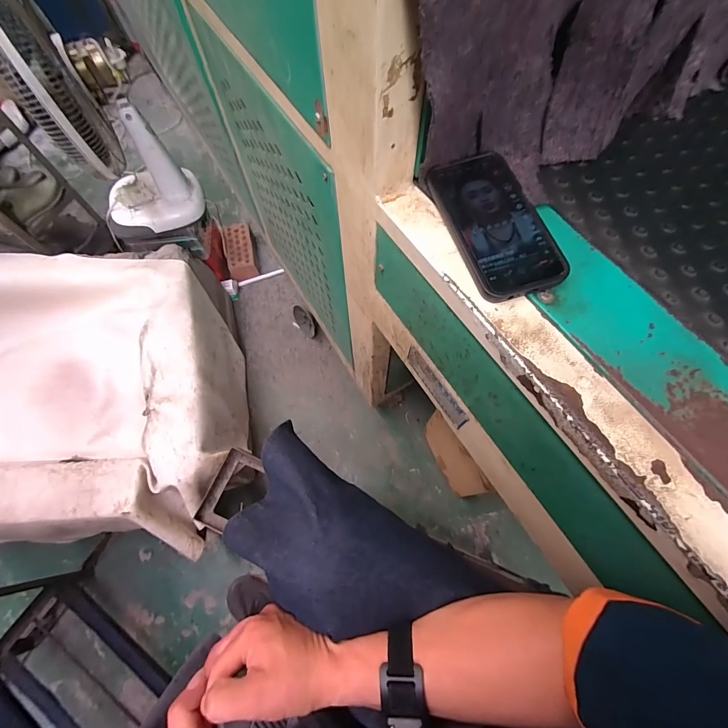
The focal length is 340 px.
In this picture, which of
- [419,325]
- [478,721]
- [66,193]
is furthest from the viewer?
[66,193]

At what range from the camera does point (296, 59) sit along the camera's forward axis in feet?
1.217

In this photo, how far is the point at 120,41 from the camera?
6.266 ft

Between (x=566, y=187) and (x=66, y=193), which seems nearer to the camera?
(x=566, y=187)

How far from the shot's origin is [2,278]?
42.17 inches

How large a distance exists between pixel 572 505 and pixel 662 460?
10.2 cm

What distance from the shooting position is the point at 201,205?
1.123m

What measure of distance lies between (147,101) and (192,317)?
5.578 feet

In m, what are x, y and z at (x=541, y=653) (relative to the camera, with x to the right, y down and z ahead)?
(0.137, 0.222, 0.258)

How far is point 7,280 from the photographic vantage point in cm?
107.7

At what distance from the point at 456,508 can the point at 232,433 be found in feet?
2.375

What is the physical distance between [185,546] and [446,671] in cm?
77.2

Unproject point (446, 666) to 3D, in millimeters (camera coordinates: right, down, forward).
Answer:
(68, 249, 276)

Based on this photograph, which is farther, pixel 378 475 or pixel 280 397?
pixel 280 397

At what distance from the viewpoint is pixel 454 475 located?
104.5cm

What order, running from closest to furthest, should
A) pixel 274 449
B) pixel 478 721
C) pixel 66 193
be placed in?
1. pixel 478 721
2. pixel 274 449
3. pixel 66 193

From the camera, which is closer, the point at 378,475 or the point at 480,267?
the point at 480,267

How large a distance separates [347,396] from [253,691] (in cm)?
95.5

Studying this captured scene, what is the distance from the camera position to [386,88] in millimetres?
266

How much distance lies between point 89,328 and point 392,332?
1.111 meters

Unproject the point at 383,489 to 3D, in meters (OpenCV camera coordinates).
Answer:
(0.065, 0.407, 1.089)

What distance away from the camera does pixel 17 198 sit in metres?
1.081

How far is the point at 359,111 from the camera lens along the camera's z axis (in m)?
0.301
